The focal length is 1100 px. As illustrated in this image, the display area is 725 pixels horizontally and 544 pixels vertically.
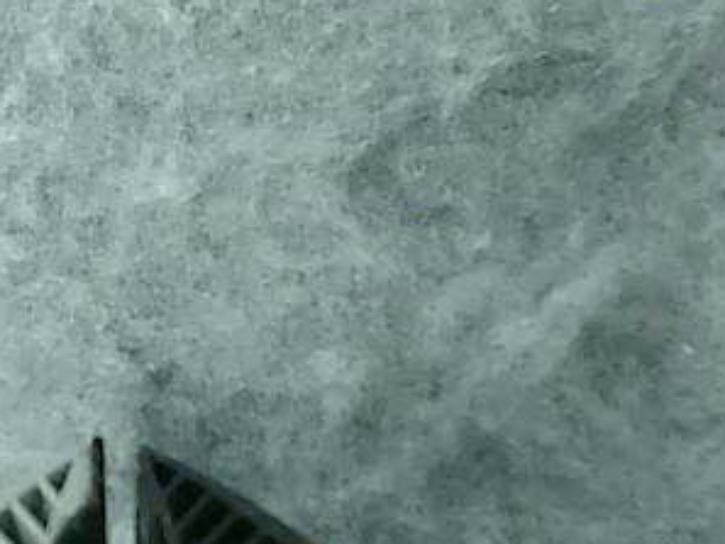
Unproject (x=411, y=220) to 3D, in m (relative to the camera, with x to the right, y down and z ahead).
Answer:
(0.007, -0.007, 0.159)

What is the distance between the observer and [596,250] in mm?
159

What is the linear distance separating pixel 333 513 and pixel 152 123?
0.062 metres

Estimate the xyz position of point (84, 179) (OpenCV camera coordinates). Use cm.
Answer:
(-4.0, -1.4, 15.7)

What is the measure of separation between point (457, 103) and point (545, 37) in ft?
0.052

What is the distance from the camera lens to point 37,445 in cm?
14.8

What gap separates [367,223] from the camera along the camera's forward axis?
0.519ft

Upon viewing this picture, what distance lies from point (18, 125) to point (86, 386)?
0.040m

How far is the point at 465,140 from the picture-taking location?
6.38 inches

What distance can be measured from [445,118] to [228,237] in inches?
1.40

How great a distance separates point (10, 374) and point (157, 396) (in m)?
0.021

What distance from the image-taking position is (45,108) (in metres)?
0.160

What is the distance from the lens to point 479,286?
15.7 cm

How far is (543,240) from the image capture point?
0.522 ft

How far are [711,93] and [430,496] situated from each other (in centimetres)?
7.0

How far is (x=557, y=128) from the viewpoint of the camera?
0.535 ft

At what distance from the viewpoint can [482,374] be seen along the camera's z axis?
0.151m

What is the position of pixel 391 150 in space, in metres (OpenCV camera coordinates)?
(0.004, -0.017, 0.161)
